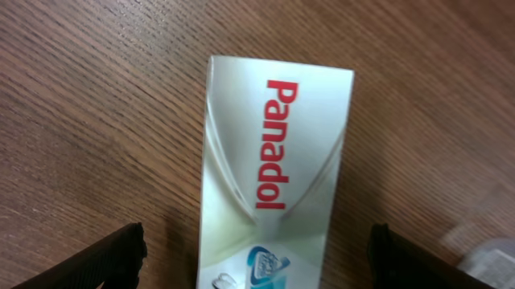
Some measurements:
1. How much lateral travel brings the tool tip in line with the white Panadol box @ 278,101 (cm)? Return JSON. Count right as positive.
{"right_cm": 0.8}
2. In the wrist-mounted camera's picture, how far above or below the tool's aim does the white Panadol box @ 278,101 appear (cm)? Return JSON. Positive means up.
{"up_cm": 4.6}
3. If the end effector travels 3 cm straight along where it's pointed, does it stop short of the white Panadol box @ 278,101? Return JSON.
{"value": false}
